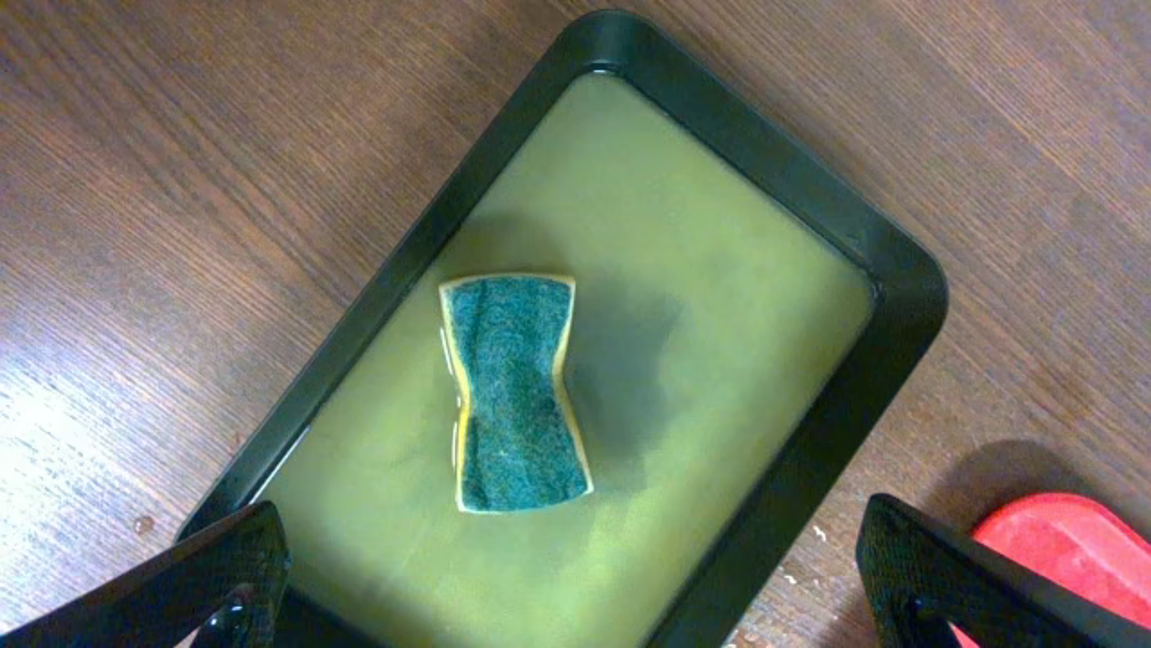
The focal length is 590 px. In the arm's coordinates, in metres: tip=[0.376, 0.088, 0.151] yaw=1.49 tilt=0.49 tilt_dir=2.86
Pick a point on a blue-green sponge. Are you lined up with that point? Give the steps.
Blue-green sponge: at (517, 395)
Going straight down, the gripper lands at: (538, 422)
Error right in the picture ≈ -0.008 m
Error up in the picture ≈ 0.010 m
Picture right, in the arm's axes = (cos(yaw), sin(yaw)) = (cos(1.49), sin(1.49)) = (0.081, 0.997)
Picture up, in the arm's axes = (-sin(yaw), cos(yaw)) = (-0.997, 0.081)
Move = error right · picture right + error up · picture up = -0.008 · (0.081, 0.997) + 0.010 · (-0.997, 0.081) = (-0.011, -0.007) m
Goal = tip + move = (0.376, 0.088) + (-0.011, -0.007) = (0.365, 0.081) m
Length of the move = √((-0.011)² + (-0.007)²) = 0.013 m
Lined up (within 0.02 m)? 0.013 < 0.02, so yes
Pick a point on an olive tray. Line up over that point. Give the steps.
Olive tray: at (720, 324)
Going straight down, the gripper lands at: (538, 422)
Error right in the picture ≈ 0.082 m
Error up in the picture ≈ 0.039 m
Picture right, in the arm's axes = (cos(yaw), sin(yaw)) = (cos(1.49), sin(1.49)) = (0.081, 0.997)
Picture up, in the arm's axes = (-sin(yaw), cos(yaw)) = (-0.997, 0.081)
Move = error right · picture right + error up · picture up = 0.082 · (0.081, 0.997) + 0.039 · (-0.997, 0.081) = (-0.032, 0.085) m
Goal = tip + move = (0.376, 0.088) + (-0.032, 0.085) = (0.344, 0.173) m
Length of the move = √((-0.032)² + 0.085²) = 0.091 m
Lined up already (within 0.02 m)? 0.091 ≥ 0.02, so no
